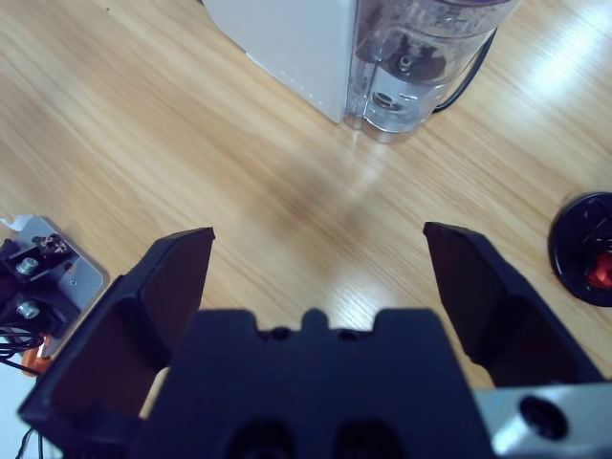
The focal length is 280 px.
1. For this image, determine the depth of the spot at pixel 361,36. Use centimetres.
17.3 centimetres
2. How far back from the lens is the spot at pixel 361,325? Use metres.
0.283 metres
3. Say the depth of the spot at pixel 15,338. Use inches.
10.0 inches
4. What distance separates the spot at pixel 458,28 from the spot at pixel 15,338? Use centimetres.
41.7 centimetres
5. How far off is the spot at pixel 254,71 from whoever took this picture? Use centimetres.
30.0 centimetres
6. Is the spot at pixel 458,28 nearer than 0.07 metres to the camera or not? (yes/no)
no
